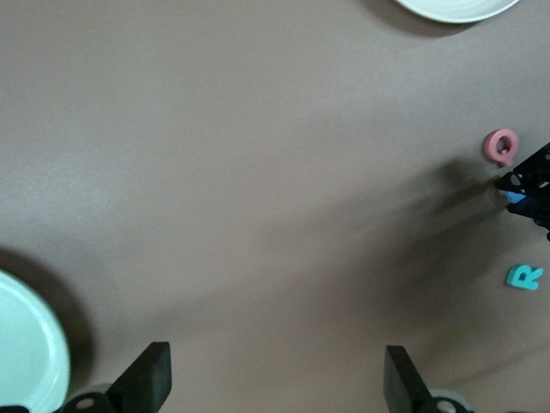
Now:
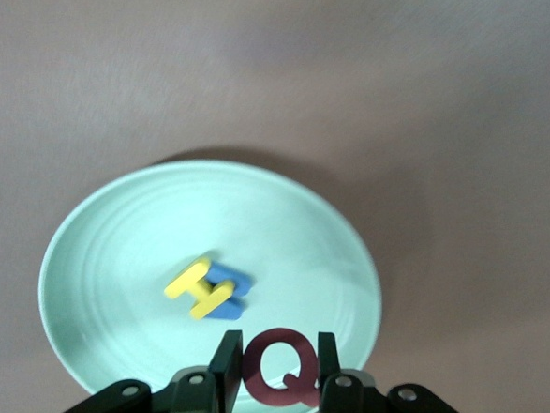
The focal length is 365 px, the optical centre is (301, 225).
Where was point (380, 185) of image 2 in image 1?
[71, 261]
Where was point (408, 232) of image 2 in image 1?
[99, 292]
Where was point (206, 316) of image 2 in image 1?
out of view
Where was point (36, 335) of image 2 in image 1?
out of view
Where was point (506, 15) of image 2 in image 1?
[124, 158]
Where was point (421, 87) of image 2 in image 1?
[82, 200]
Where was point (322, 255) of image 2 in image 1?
[31, 312]
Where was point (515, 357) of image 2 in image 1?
[218, 384]
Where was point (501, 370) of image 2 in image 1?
[211, 396]
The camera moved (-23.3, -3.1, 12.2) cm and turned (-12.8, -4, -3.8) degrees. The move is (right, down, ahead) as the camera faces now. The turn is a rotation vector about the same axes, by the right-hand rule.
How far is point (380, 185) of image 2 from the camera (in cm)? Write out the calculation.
In image 1: (71, 261)
Lens distortion: small
With the camera's turn undone = (71, 261) rotated by (12.8, 4, 3.8) degrees = (105, 165)
Parallax in x = 105 - 380 = -275 px
Pixels from centre = 105 - 301 = -196 px
Depth = (focal length * move right - pixels from centre * move ahead) / parallax = (365 * (-23.3) - (-196) * 12.2) / (-275) = (-8504.5 - (-2391.2)) / (-275) = -6113.3 / (-275) = 22.2 cm
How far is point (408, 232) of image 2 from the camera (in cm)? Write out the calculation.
In image 1: (99, 292)
Lens distortion: small
With the camera's turn undone = (99, 292) rotated by (12.8, 4, 3.8) degrees = (132, 197)
Parallax in x = 132 - 408 = -276 px
Pixels from centre = 132 - 301 = -169 px
Depth = (focal length * move right - pixels from centre * move ahead) / parallax = (365 * (-23.3) - (-169) * 12.2) / (-276) = (-8504.5 - (-2061.8)) / (-276) = -6442.7 / (-276) = 23.3 cm
